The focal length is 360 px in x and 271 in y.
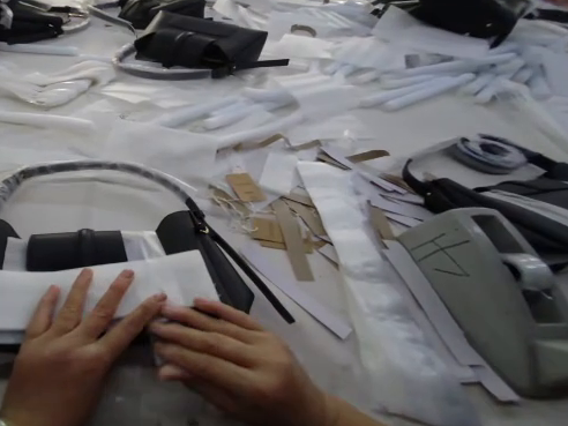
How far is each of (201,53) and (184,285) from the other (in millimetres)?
654

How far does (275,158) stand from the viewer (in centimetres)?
63.8

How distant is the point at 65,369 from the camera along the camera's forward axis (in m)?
0.266

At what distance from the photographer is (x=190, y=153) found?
0.557 m

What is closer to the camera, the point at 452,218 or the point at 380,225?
the point at 452,218

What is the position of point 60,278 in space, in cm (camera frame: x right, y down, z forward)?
(-21.1, 9.3, 32.1)

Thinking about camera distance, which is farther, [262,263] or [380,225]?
[380,225]

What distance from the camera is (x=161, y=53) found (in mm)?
699

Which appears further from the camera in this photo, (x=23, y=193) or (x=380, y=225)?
(x=380, y=225)

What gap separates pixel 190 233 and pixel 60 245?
148 mm

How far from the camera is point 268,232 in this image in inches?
20.86

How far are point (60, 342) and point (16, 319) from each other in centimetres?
5.2

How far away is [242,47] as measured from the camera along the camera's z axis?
0.753 m

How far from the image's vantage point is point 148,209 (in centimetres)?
49.1

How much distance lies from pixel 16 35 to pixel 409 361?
1.054 m

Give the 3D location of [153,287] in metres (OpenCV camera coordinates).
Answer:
(-0.121, 0.097, 0.345)

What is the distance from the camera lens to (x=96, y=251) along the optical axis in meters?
0.364

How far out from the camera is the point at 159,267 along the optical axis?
36.5 centimetres

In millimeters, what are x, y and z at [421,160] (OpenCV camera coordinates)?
(222, -129, 767)

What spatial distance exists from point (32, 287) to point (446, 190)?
1.873 ft

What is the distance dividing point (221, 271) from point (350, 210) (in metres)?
0.264
